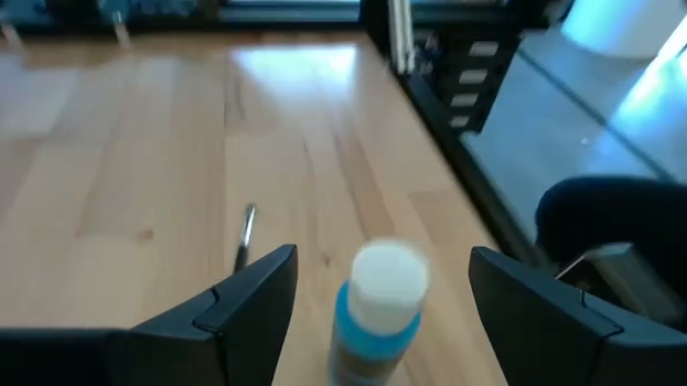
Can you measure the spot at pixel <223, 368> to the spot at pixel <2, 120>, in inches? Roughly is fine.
Around 15 in, point to point.

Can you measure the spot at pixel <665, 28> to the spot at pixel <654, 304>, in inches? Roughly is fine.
Around 129 in, point to point.

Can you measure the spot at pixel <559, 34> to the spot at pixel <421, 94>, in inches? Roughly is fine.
Around 122 in, point to point.

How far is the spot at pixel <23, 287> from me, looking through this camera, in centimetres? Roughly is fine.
21 cm.

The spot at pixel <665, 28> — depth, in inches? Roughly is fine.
Depth: 95 in.

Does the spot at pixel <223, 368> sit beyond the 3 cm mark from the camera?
yes

